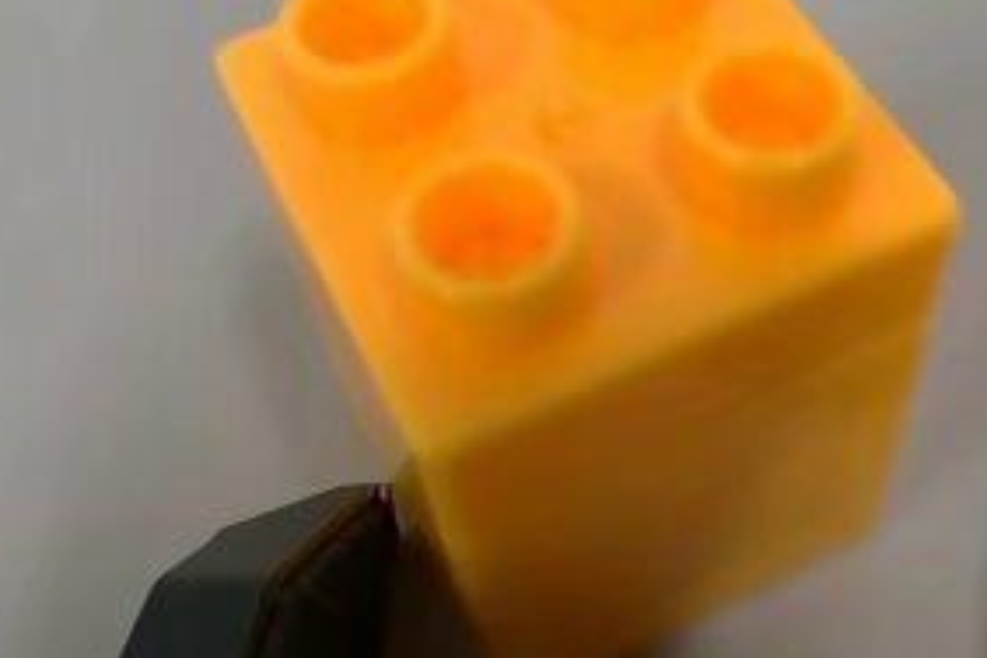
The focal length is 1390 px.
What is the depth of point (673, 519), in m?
0.084
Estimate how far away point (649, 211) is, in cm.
7.8
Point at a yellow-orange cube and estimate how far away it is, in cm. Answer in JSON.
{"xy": [589, 327], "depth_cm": 7.4}
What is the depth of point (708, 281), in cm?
7.5
